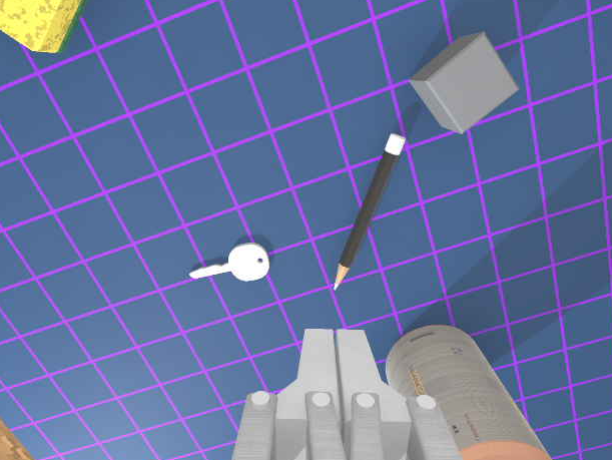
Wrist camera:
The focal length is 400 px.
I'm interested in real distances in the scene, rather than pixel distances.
As the crow flies, the spot at [437, 19] to the spot at [497, 62] is 1.9 inches.
The depth of the cube at [464, 82] is 8.2 inches.
Measured point to point, the can at [465, 397] and the pencil at [370, 204] are 5.0 inches apart.
The can at [465, 397] is at a depth of 9.3 inches.
The distance from the camera to the key at [240, 264] is 11.1 inches.
From the lens, the spot at [216, 177] is about 10.3 inches away.
Comparing the pencil at [370, 204] and the spot at [497, 62], the smaller distance from the camera belongs to the spot at [497, 62].
